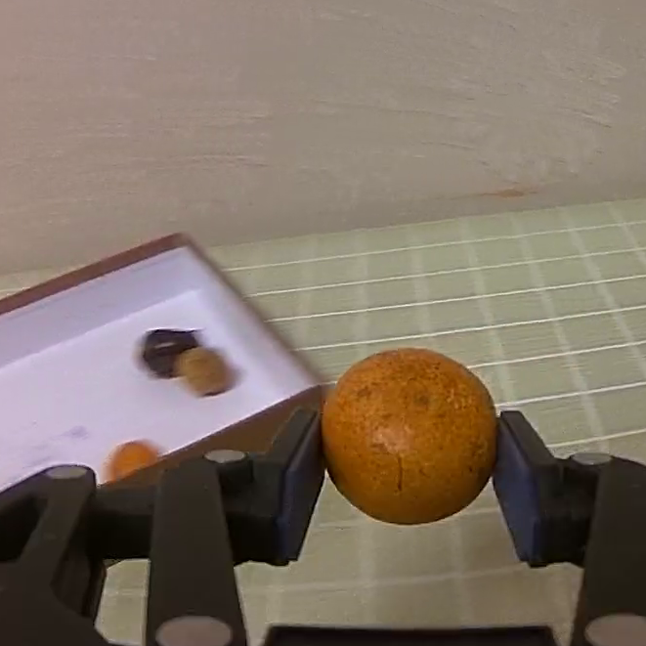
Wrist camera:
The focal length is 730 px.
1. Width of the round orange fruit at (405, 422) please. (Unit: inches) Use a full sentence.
The estimated width of the round orange fruit at (405, 422) is 1.3 inches.
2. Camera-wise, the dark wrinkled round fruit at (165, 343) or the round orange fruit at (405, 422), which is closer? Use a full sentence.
The dark wrinkled round fruit at (165, 343) and the round orange fruit at (405, 422) differ in depth, and the closer of them is the round orange fruit.
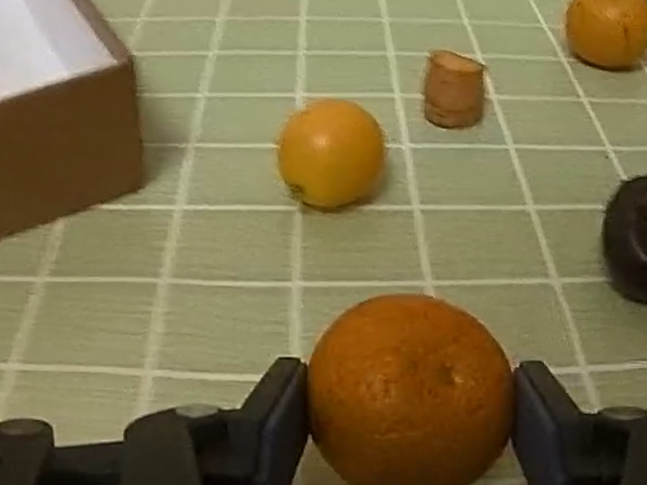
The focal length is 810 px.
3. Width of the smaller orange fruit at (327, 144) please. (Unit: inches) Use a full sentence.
The estimated width of the smaller orange fruit at (327, 144) is 1.3 inches.
